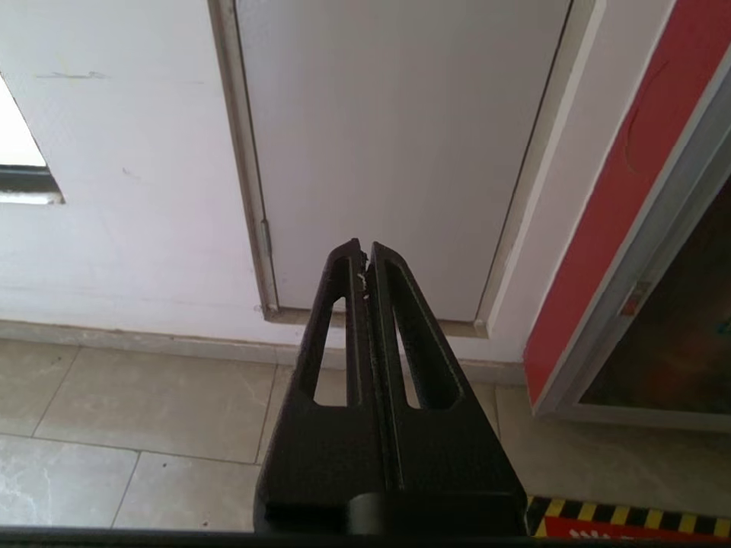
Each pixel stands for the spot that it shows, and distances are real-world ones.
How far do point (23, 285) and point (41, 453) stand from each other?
1.443 ft

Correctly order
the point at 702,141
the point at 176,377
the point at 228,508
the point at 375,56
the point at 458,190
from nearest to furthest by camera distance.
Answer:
the point at 702,141 → the point at 375,56 → the point at 458,190 → the point at 228,508 → the point at 176,377

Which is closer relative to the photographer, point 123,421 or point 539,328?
point 539,328

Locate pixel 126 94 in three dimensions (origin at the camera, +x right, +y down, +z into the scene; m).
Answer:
(-0.423, -0.318, 0.839)

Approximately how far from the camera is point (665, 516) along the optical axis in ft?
3.804

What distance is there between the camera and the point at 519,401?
1340 mm

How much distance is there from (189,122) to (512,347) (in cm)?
92.2

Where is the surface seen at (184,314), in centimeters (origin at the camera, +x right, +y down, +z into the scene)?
(-48.2, 10.6, 128.2)

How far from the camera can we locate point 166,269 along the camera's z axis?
1158 millimetres

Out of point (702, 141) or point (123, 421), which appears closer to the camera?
point (702, 141)

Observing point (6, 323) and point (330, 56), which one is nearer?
point (330, 56)

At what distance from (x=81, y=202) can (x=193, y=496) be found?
72.5 cm

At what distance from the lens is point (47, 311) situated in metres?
1.311

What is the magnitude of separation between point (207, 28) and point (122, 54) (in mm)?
160

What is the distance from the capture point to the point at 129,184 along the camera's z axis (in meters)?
0.982

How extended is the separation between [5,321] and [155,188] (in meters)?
0.793

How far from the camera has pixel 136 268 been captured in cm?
115.9

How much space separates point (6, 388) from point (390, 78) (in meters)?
1.320

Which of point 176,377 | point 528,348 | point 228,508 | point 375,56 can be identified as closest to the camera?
point 375,56

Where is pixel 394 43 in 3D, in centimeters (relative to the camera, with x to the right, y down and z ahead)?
(4.6, -36.9, 79.7)

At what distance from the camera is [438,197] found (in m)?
1.008

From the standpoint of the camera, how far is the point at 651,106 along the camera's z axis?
0.750 meters

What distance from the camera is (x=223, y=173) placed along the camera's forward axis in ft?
3.125
